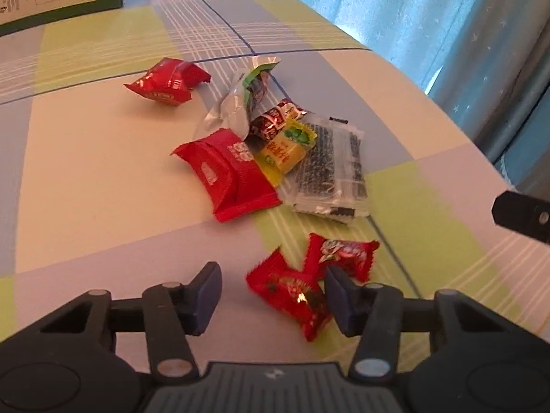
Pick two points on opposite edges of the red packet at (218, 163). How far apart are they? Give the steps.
Actual span ≈ 5.2 cm
Opposite edges: (202, 138), (250, 211)
Apparent span = sqrt((250 - 202)^2 + (211 - 138)^2) = 87 px
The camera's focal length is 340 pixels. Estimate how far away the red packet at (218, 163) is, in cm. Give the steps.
Distance from the camera = focal length * actual span / apparent span = 340 * 5.2 / 87 = 20.3 cm
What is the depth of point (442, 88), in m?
1.018
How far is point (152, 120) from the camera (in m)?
0.242
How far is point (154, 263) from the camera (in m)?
0.171
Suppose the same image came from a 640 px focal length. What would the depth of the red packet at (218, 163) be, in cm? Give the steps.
Distance from the camera = focal length * actual span / apparent span = 640 * 5.2 / 87 = 38.3 cm
